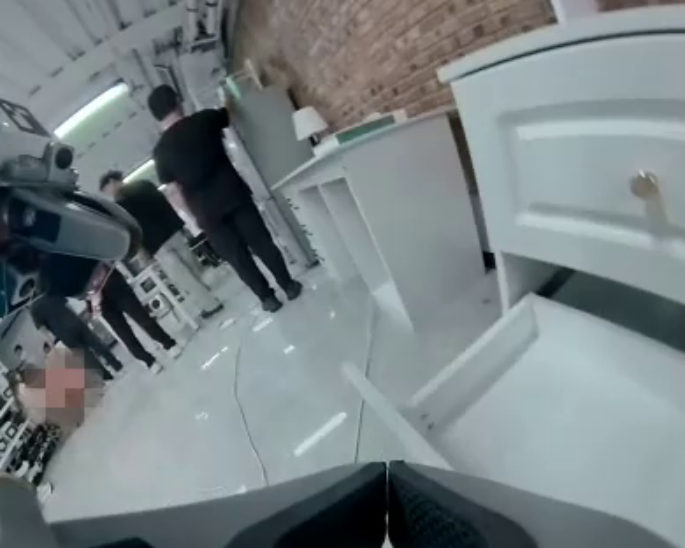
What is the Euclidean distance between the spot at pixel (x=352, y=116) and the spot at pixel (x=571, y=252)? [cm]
Around 176.0 cm.
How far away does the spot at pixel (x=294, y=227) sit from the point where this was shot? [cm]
Maybe 236.3 cm.
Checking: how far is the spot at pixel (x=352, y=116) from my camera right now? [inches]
It's 66.0 in away.
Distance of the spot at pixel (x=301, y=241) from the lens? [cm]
Close to 241.4 cm.
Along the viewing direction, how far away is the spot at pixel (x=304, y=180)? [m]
Approximately 1.243 m.
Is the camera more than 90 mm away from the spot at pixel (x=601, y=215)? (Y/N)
Y
